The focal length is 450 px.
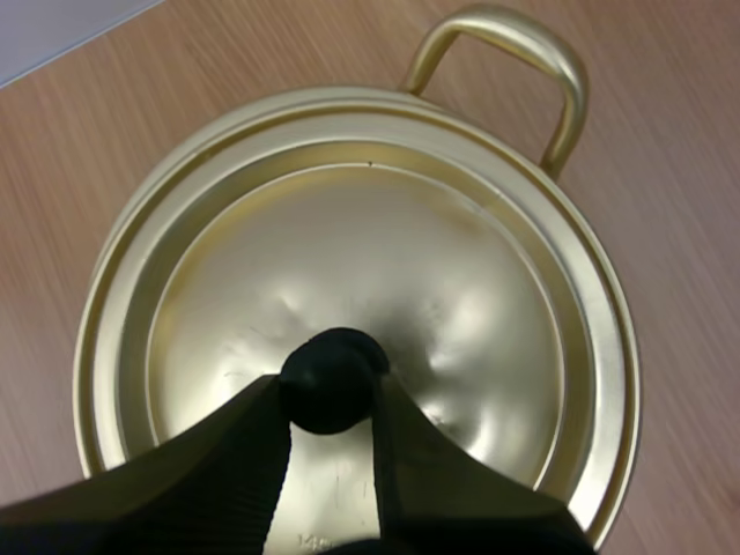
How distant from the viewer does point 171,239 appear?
0.144 m

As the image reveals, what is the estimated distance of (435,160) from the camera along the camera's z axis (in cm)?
13.5

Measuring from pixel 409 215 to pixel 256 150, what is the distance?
5.2cm

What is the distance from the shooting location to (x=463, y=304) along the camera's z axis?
139 mm

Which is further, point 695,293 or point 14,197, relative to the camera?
point 14,197

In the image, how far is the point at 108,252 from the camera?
0.466 ft

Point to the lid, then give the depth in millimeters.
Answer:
[463, 266], 140 millimeters

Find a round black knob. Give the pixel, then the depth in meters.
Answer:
[337,360], 0.121 meters

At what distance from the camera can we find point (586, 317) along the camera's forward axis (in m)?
0.126

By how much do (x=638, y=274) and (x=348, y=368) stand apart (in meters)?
0.146

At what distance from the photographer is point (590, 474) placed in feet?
0.401

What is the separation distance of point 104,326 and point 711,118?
25.5 centimetres

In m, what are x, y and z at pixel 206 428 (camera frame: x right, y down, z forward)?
(-0.034, 0.030, 0.089)

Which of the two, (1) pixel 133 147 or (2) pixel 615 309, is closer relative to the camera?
(2) pixel 615 309

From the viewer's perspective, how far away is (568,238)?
12.8 centimetres

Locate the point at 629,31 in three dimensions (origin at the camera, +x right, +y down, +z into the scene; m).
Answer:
(0.114, -0.111, 0.201)

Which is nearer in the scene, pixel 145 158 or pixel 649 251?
pixel 649 251

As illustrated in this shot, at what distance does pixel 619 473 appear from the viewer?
120 millimetres

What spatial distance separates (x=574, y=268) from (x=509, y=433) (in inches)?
2.08
